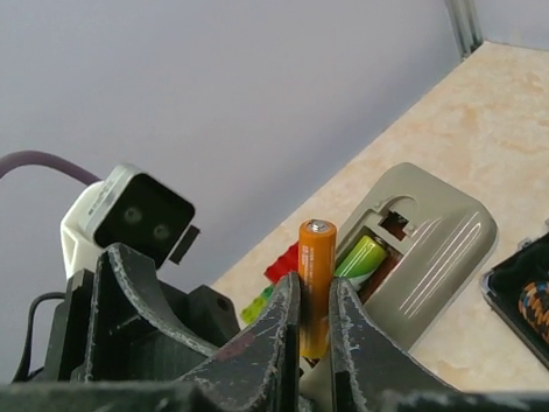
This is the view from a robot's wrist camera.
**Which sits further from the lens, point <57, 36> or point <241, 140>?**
Point <241, 140>.

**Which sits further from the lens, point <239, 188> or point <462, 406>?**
Point <239, 188>.

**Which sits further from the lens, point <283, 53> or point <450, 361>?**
Point <283, 53>.

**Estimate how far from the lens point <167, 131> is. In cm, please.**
62.6 cm.

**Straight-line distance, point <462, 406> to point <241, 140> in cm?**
65.8 cm.

